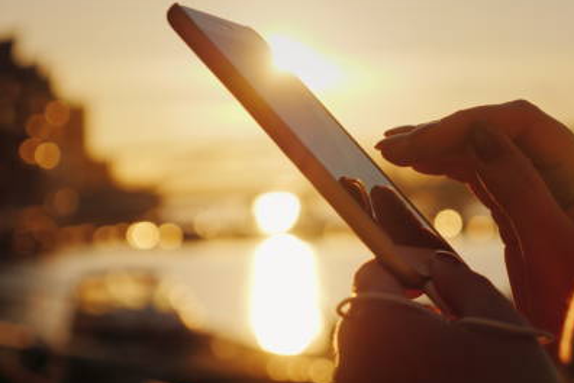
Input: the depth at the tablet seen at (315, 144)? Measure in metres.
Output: 0.611 m
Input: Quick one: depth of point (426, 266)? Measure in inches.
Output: 22.0 in
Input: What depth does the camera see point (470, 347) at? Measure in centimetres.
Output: 50.6 cm
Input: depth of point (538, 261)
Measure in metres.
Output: 0.663 m
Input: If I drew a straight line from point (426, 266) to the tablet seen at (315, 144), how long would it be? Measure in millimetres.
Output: 81 mm
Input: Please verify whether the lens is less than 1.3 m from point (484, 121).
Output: Yes
